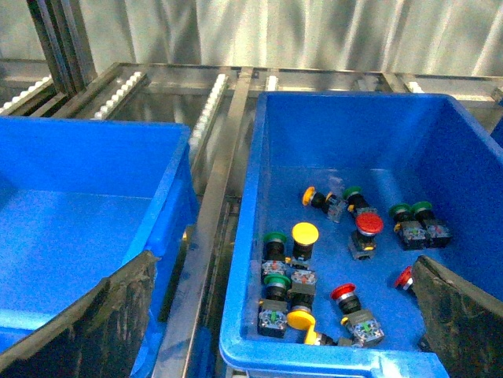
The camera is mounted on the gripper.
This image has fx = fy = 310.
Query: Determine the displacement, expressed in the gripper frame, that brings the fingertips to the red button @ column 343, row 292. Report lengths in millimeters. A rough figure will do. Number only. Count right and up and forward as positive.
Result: (112, -263, 223)
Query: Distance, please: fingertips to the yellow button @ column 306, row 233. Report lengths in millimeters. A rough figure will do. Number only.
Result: 354
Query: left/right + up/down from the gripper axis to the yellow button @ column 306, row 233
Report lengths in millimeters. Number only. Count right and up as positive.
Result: (64, -205)
